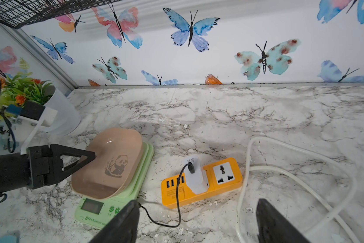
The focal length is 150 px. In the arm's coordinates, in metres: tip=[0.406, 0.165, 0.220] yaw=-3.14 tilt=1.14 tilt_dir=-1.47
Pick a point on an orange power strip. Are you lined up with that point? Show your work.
Orange power strip: at (211, 180)
Spot straight below the gripper: (218, 235)
Offset right in the picture ≈ -0.004 m
Offset up in the picture ≈ 0.078 m
Picture right, in the arm's axes = (cos(yaw), sin(yaw)) = (cos(-3.14), sin(-3.14)) = (-1.000, -0.002)
Picture up, in the arm's axes = (-sin(yaw), cos(yaw)) = (0.002, -1.000)
Move = offset right × picture right + offset up × picture up = -0.004 × (-1.000, -0.002) + 0.078 × (0.002, -1.000) = (0.004, -0.078) m
Goal = tip + move = (0.406, 0.165) + (0.004, -0.078) = (0.410, 0.087) m
Length of the move = √(0.004² + (-0.078)²) = 0.078 m
Lined up (within 0.02 m)? 0.078 ≥ 0.02, so no
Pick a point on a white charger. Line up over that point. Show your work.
White charger: at (195, 174)
Spot straight below the gripper: (218, 235)
Offset right in the picture ≈ -0.024 m
Offset up in the picture ≈ 0.071 m
Picture right, in the arm's axes = (cos(yaw), sin(yaw)) = (cos(-3.14), sin(-3.14)) = (-1.000, -0.002)
Picture up, in the arm's axes = (-sin(yaw), cos(yaw)) = (0.002, -1.000)
Move = offset right × picture right + offset up × picture up = -0.024 × (-1.000, -0.002) + 0.071 × (0.002, -1.000) = (0.024, -0.071) m
Goal = tip + move = (0.406, 0.165) + (0.024, -0.071) = (0.430, 0.094) m
Length of the move = √(0.024² + (-0.071)²) = 0.075 m
Already lined up (within 0.02 m)? 0.075 ≥ 0.02, so no
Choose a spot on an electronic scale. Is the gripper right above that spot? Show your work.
Electronic scale: at (109, 208)
Spot straight below the gripper: (218, 235)
Offset right in the picture ≈ -0.234 m
Offset up in the picture ≈ 0.045 m
Picture right, in the arm's axes = (cos(yaw), sin(yaw)) = (cos(-3.14), sin(-3.14)) = (-1.000, -0.002)
Picture up, in the arm's axes = (-sin(yaw), cos(yaw)) = (0.002, -1.000)
Move = offset right × picture right + offset up × picture up = -0.234 × (-1.000, -0.002) + 0.045 × (0.002, -1.000) = (0.234, -0.045) m
Goal = tip + move = (0.406, 0.165) + (0.234, -0.045) = (0.640, 0.120) m
Length of the move = √(0.234² + (-0.045)²) = 0.238 m
Lined up (within 0.02 m)? 0.238 ≥ 0.02, so no
